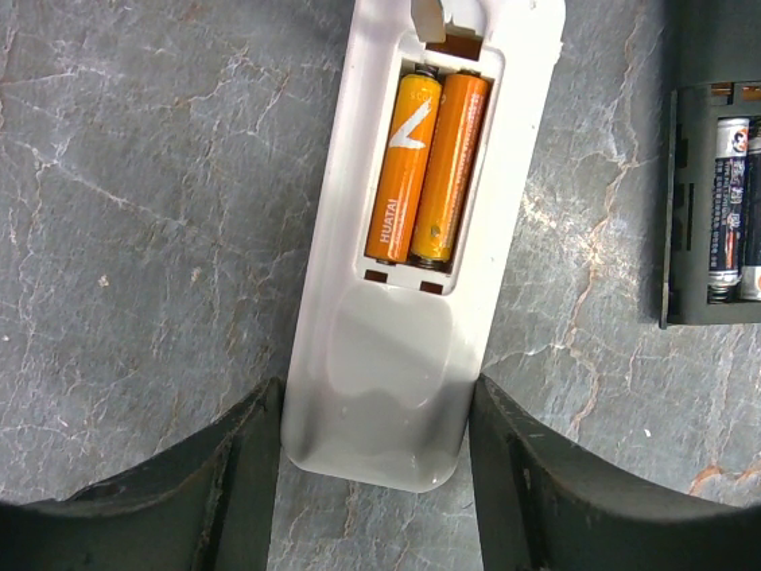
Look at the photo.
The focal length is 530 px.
**Question:** Does the extended centerline of the gripper come within 5 centimeters of the black remote at pixel (687,201)? Reply YES or NO.
**Answer:** NO

**Question:** How far do the arm's fingertips sit from the white remote at pixel (391,350)? Give it in centimetres.
**Answer:** approx. 2.2 centimeters

**Question:** Quick check: fingertips to the black remote at pixel (687,201), along the approach axis, how far? Give it in centimetres.
**Answer:** approx. 2.8 centimeters

